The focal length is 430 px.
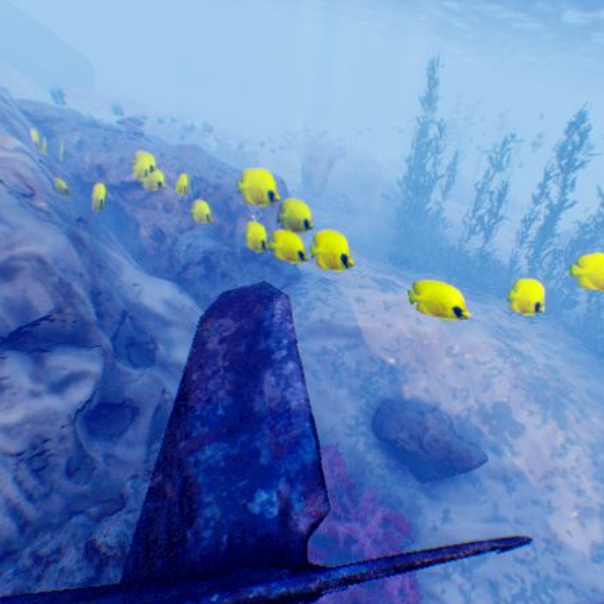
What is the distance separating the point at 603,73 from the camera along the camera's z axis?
37.3m

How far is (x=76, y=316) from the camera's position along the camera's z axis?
6597mm

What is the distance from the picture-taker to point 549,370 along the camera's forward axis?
41.7 ft

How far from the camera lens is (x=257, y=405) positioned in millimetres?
3720

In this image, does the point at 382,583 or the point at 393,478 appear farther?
the point at 393,478

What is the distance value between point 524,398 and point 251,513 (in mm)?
10661

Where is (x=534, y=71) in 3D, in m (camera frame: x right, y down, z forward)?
(26.73, -26.48, 46.81)

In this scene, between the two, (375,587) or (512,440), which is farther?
(512,440)

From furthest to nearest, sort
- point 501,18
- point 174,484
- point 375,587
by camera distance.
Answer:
point 501,18 → point 375,587 → point 174,484

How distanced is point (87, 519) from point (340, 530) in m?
5.10

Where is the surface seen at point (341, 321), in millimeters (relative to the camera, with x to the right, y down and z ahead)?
(1190, 557, 12205)

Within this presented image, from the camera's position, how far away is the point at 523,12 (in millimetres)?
24902

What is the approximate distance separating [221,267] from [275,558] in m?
9.31

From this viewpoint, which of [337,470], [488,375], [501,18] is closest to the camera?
[337,470]

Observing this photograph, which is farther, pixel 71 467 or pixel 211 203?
pixel 211 203

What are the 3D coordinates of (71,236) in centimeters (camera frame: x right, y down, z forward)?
(-352, -102, 716)

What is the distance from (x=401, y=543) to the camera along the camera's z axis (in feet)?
29.2

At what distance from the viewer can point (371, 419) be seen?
10712 millimetres

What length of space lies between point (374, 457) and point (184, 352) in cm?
501

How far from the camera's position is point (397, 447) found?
32.0ft

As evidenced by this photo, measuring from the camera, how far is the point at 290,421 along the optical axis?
3.54 m

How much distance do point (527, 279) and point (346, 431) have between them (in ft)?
21.4

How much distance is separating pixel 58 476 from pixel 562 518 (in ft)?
33.4
